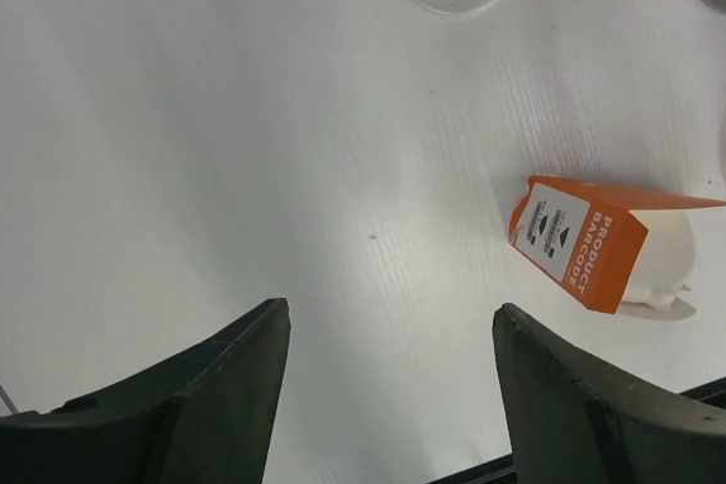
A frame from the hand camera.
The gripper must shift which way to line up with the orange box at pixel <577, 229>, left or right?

From what I can see, right.

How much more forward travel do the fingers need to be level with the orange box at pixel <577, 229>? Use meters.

0.104 meters forward.

